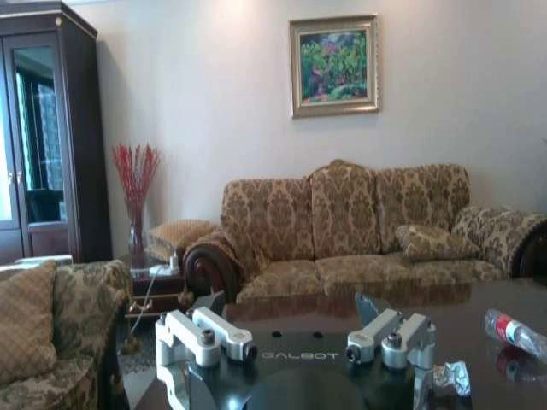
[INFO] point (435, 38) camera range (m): 2.57
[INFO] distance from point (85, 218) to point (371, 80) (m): 2.71
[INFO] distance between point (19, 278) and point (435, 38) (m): 3.25
